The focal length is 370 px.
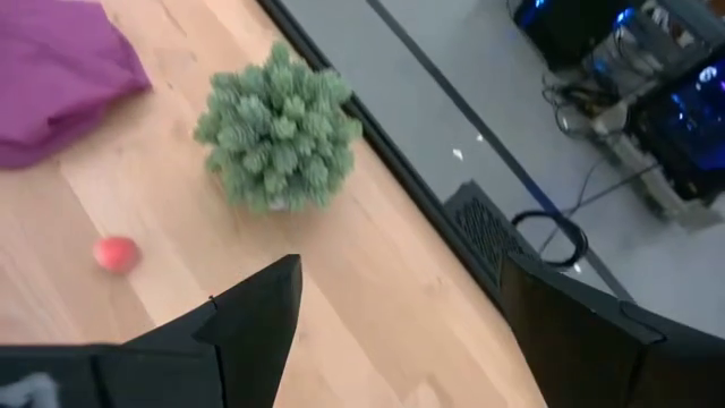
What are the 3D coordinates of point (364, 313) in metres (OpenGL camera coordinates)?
(-0.002, -0.115, -0.401)

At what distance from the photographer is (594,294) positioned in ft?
0.257

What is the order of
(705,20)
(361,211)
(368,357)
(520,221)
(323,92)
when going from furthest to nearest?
(705,20), (520,221), (361,211), (368,357), (323,92)

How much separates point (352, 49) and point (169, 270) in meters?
1.579

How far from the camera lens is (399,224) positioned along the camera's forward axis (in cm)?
45.6

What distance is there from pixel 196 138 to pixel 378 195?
218 millimetres

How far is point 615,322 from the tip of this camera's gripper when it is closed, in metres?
0.056

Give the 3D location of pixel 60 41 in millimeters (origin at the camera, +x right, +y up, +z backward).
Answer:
(-318, 172, -381)

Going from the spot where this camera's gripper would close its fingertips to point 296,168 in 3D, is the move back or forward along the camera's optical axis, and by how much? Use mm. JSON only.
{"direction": "forward", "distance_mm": 219}

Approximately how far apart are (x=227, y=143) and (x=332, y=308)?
0.656ft

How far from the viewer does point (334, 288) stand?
0.402 meters

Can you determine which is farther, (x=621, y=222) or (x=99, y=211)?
(x=621, y=222)

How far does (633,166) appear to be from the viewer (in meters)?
1.822

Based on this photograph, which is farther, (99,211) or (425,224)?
(425,224)

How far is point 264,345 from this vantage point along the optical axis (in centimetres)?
7.8

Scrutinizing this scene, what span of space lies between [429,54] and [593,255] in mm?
1219

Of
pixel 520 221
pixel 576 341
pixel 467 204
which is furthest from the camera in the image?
pixel 520 221

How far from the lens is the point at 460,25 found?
2029mm

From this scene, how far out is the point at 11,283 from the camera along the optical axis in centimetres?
31.8

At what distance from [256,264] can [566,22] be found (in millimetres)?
2287

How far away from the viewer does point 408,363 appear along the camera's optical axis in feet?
1.290

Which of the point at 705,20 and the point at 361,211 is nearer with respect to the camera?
the point at 361,211

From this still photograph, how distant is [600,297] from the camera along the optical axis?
76 millimetres

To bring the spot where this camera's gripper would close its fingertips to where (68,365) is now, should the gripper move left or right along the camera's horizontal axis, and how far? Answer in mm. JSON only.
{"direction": "left", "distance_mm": 40}

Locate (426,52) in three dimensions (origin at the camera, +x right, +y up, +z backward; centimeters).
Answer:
(30.3, 77.6, -185.2)

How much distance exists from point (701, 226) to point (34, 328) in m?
2.356

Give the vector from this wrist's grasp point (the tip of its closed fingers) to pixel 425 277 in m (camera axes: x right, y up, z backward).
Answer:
(0.060, -0.064, -0.329)
